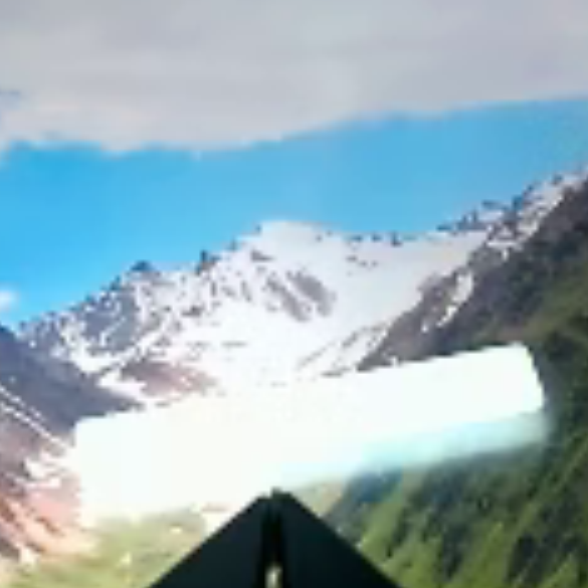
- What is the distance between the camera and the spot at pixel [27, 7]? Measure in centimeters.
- 65.0 cm
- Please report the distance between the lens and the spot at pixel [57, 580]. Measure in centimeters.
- 51.8 cm
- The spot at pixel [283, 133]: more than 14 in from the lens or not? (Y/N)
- Y
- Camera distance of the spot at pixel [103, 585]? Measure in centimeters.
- 52.0 cm
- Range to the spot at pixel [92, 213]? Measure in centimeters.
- 59.8 cm
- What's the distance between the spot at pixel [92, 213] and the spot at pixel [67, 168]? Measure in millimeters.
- 29 mm
